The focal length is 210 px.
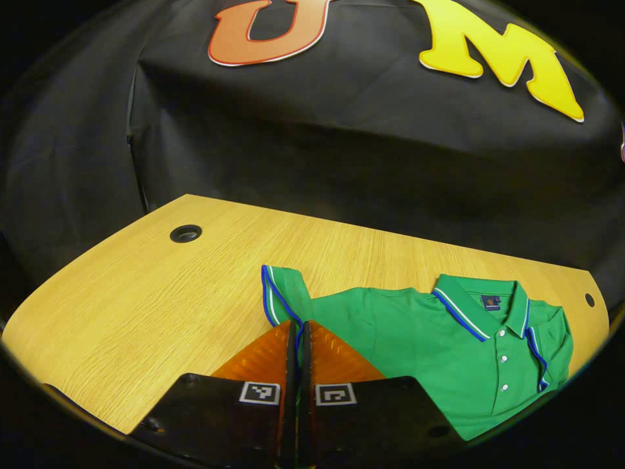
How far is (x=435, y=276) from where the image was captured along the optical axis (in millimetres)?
238

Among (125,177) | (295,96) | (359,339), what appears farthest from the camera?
(125,177)

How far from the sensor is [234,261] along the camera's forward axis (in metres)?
0.248

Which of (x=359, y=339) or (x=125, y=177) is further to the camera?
(x=125, y=177)

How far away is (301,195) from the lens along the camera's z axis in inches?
12.99

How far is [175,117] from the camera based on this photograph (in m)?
0.285

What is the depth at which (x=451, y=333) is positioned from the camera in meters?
0.145

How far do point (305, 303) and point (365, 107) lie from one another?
0.914 feet

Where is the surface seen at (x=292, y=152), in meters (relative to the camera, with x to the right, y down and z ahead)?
(-0.028, -0.140, 0.292)

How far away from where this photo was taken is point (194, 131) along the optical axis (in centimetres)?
29.9

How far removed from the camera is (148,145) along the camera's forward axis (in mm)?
327

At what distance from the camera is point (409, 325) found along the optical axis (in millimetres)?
160

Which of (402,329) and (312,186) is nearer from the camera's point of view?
(402,329)

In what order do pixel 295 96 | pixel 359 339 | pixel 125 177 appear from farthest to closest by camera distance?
pixel 125 177
pixel 295 96
pixel 359 339

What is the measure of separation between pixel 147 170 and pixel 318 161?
413 millimetres

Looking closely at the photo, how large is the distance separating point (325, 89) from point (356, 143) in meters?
0.100

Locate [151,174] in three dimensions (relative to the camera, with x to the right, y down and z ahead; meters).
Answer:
(-0.379, -0.165, 0.370)

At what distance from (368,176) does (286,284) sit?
207 millimetres

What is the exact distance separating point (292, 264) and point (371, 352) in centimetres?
14.9

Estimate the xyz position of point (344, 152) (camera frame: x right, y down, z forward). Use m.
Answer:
(0.047, -0.132, 0.275)

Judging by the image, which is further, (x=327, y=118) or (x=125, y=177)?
(x=125, y=177)

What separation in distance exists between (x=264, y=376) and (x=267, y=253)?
0.208m

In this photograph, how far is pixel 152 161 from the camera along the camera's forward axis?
348 mm
